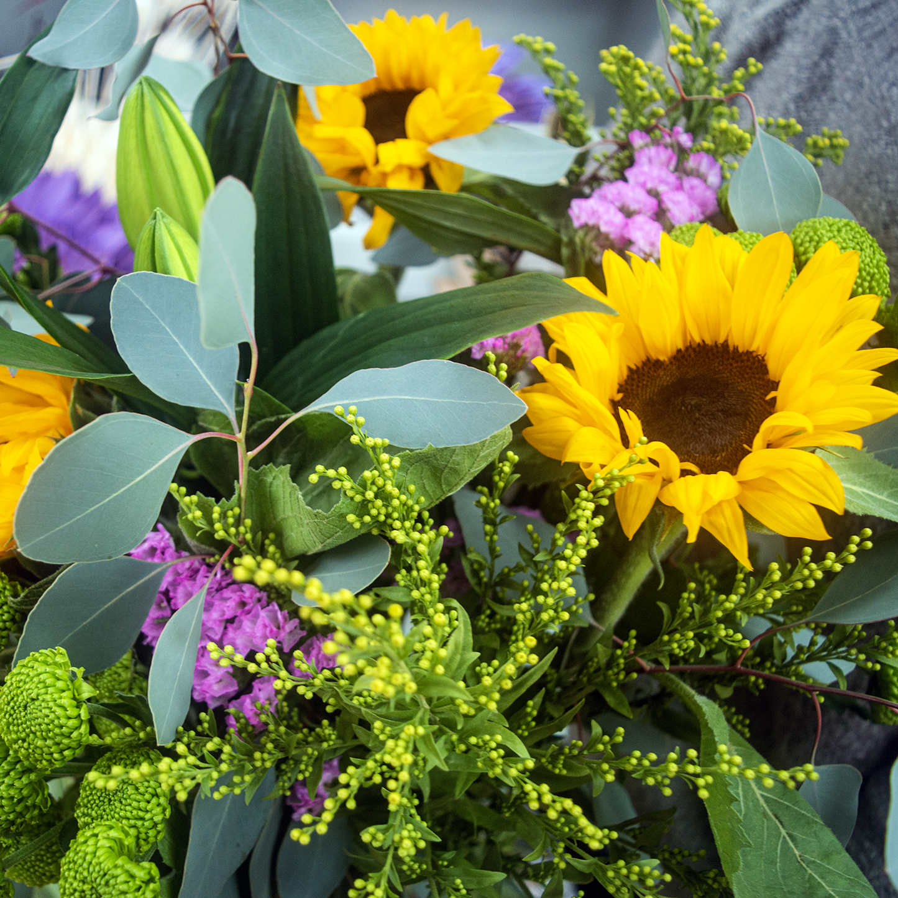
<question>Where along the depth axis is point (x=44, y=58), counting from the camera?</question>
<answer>Approximately 13.6 inches</answer>
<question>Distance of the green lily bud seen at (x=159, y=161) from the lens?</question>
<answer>Approximately 12.9 inches</answer>
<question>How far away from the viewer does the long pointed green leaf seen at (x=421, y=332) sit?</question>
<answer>Approximately 12.8 inches</answer>
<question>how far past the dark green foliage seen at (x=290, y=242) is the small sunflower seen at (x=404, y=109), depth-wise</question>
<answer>Approximately 2.8 inches</answer>
